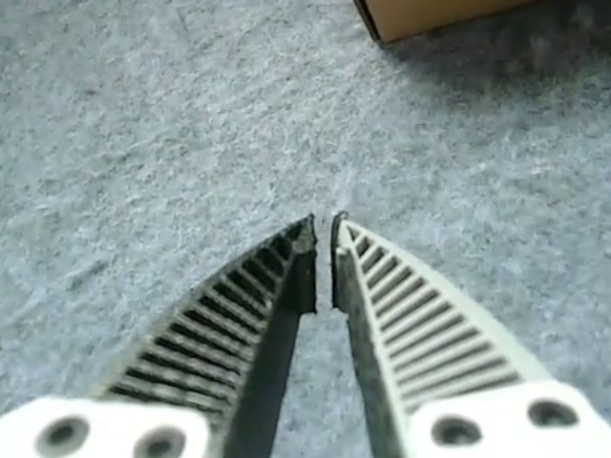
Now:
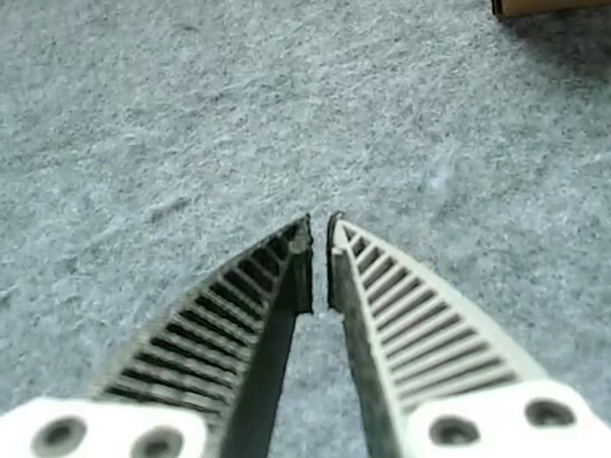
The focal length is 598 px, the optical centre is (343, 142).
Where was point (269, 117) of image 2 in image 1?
[176, 170]
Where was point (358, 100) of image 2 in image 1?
[258, 141]
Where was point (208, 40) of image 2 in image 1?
[110, 102]
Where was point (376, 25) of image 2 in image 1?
[267, 68]
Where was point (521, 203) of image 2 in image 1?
[418, 219]
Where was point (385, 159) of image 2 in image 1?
[289, 195]
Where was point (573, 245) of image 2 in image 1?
[469, 253]
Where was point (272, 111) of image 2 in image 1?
[178, 163]
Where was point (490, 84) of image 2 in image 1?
[378, 109]
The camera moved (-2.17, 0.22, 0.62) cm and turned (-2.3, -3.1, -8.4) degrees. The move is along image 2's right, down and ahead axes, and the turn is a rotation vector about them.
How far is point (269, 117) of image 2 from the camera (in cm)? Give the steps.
Match in image 1: (176, 170)
Lens distortion: small
With the camera's turn undone = (176, 170) rotated by (2.3, 3.1, 8.4) degrees = (210, 124)
Shift in x = 210 - 269 = -59 px
Pixels from centre = 210 - 343 = -133 px
Depth = (focal length * move right - pixels from centre * move ahead) / shift = (598 * (-2.17) - (-133) * 0.62) / (-59) = (-1297.66 - (-82.46)) / (-59) = -1215.2 / (-59) = 20.6 cm
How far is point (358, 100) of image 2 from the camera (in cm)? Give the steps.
Match in image 1: (258, 141)
Lens distortion: small
With the camera's turn undone = (258, 141) rotated by (2.3, 3.1, 8.4) degrees = (293, 107)
Shift in x = 293 - 358 = -65 px
Pixels from centre = 293 - 343 = -50 px
Depth = (focal length * move right - pixels from centre * move ahead) / shift = (598 * (-2.17) - (-50) * 0.62) / (-65) = (-1297.66 - (-31)) / (-65) = -1266.66 / (-65) = 19.5 cm
